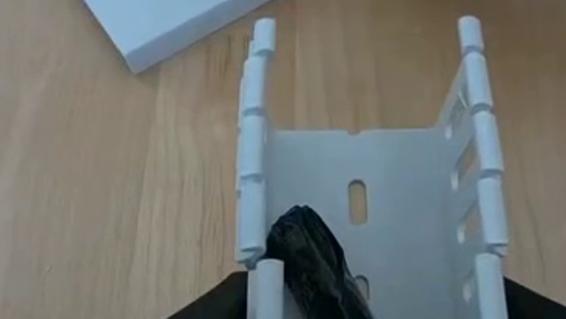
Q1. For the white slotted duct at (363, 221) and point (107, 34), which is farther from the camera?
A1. point (107, 34)

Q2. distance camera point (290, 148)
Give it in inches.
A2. approximately 5.3 in

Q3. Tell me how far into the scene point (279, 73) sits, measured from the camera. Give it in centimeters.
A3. approximately 15.2 cm

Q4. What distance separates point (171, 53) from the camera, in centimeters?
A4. approximately 15.8 cm

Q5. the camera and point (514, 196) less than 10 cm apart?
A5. nope

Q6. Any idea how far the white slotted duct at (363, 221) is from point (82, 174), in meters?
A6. approximately 0.078 m

